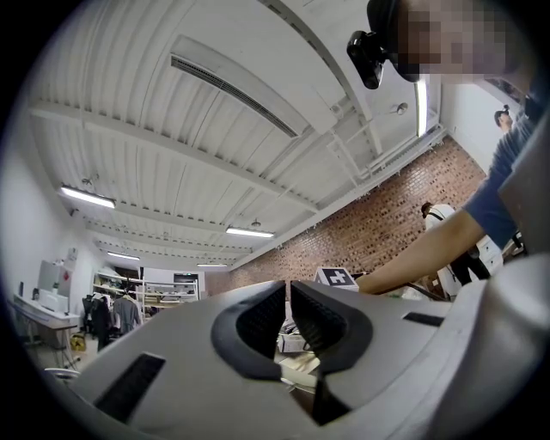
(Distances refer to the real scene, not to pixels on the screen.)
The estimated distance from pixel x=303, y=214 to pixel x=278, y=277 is one hundred eighty-five centimetres.
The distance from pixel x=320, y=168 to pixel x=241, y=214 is one hundred eighty-two centimetres.
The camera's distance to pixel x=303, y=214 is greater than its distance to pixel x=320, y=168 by one hundred seventeen centimetres.
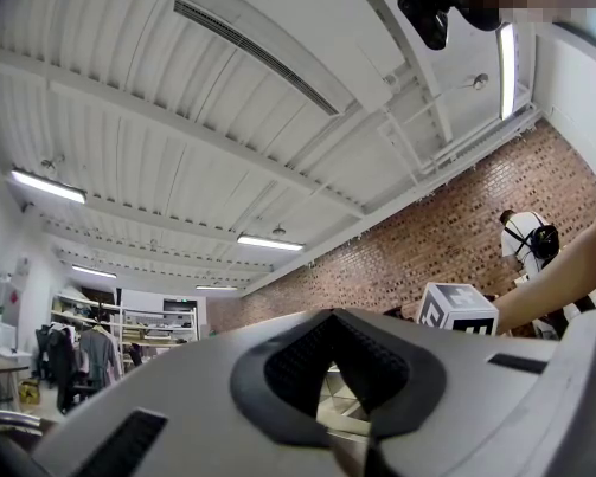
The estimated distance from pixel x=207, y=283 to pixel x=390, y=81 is five hundred twenty-two centimetres.
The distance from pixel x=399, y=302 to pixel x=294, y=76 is two hundred ninety-one centimetres.
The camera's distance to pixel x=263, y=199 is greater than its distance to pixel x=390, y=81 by one hundred forty centimetres.
